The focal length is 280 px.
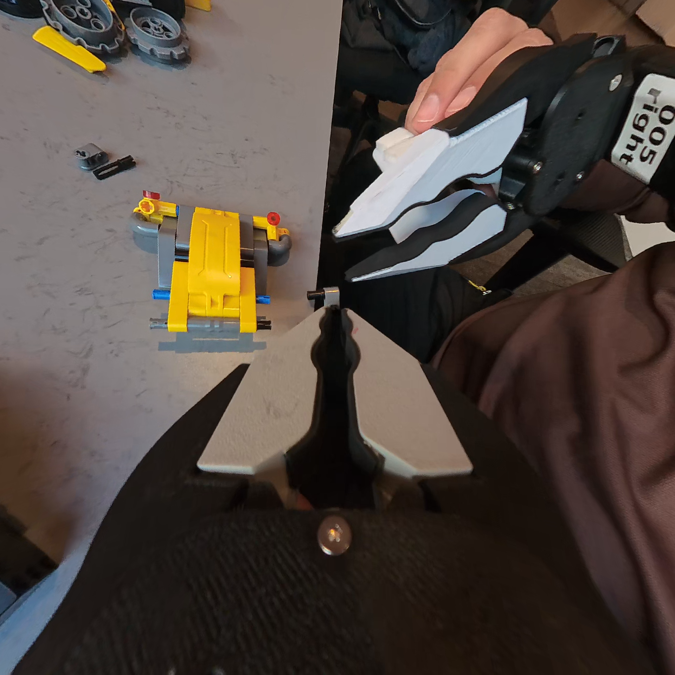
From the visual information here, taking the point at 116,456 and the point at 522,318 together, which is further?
the point at 522,318

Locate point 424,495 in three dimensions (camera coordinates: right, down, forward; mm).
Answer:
(19, 34, 60)

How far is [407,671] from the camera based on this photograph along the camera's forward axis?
0.037m

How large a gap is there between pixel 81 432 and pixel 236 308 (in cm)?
8.7

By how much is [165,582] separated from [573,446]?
23.8 cm

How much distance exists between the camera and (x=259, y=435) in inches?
2.82

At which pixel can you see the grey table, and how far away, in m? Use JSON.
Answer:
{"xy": [109, 347], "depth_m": 0.141}

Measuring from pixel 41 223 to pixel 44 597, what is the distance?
0.169 meters

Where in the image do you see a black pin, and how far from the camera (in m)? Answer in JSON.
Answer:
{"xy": [314, 295], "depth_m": 0.151}

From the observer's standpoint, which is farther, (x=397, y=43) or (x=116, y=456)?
(x=397, y=43)

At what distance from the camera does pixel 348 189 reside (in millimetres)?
721

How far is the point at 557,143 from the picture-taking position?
143 millimetres

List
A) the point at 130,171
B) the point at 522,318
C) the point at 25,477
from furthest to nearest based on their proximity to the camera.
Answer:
the point at 522,318, the point at 130,171, the point at 25,477

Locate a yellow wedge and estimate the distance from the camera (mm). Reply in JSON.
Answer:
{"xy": [69, 55], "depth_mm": 176}

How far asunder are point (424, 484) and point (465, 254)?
15.5 centimetres

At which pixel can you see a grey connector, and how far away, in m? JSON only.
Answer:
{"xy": [89, 155], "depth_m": 0.159}

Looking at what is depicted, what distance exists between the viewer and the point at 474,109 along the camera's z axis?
0.119 meters

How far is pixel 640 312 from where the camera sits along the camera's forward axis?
0.207 meters

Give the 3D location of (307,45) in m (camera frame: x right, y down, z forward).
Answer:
(-0.029, -0.282, 0.273)

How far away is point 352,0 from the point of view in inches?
26.54

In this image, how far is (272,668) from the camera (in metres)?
0.037
